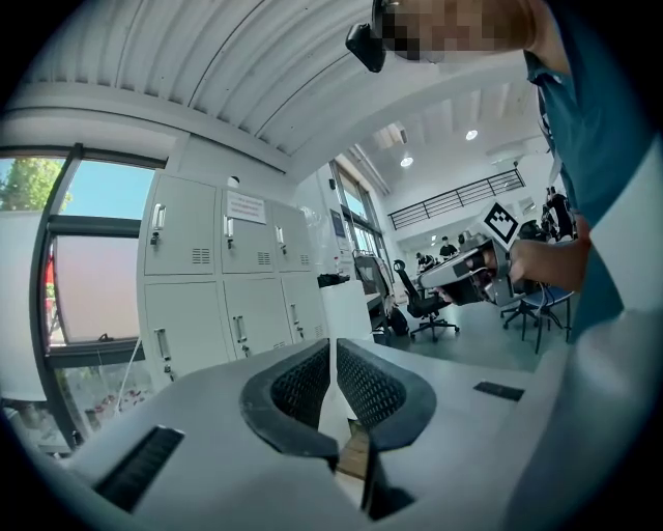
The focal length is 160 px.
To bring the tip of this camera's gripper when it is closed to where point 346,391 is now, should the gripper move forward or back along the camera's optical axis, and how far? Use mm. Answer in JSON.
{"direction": "back", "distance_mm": 21}

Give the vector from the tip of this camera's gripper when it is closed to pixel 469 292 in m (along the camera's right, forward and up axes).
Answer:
(0.230, 0.105, 0.000)

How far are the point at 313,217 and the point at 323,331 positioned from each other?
100.1 centimetres

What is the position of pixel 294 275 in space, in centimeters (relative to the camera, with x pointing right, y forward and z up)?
(-21.7, 90.0, -7.7)

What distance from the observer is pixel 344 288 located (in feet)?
3.927

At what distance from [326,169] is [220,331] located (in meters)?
3.275

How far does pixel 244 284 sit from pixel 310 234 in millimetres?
775

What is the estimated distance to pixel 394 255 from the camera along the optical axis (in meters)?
5.799

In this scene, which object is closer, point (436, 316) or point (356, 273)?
point (436, 316)

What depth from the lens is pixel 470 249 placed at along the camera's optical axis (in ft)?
0.696

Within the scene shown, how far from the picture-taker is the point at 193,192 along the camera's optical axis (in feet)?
1.692

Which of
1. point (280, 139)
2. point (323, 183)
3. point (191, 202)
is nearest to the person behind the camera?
point (191, 202)

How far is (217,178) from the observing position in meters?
1.053

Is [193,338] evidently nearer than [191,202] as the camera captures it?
Yes

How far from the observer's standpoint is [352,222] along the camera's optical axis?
3.894 metres

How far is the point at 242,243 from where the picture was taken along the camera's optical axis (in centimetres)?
68.1

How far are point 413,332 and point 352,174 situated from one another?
531.8cm

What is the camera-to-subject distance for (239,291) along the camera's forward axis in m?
0.611

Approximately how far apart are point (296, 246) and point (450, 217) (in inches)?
263.05

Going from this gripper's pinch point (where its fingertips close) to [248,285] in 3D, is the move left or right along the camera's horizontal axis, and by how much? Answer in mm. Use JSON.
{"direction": "left", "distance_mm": 385}

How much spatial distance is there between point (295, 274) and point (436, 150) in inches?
279.41

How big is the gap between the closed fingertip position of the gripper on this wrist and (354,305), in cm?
120.6

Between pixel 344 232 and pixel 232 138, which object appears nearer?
pixel 232 138

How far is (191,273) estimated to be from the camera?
0.466 meters

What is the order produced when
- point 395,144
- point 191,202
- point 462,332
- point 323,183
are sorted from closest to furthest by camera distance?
point 191,202, point 462,332, point 323,183, point 395,144

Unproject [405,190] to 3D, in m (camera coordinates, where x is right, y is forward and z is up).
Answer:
(3.164, 5.972, 3.086)

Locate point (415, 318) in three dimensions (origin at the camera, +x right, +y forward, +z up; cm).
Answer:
(157.3, 261.3, -105.8)
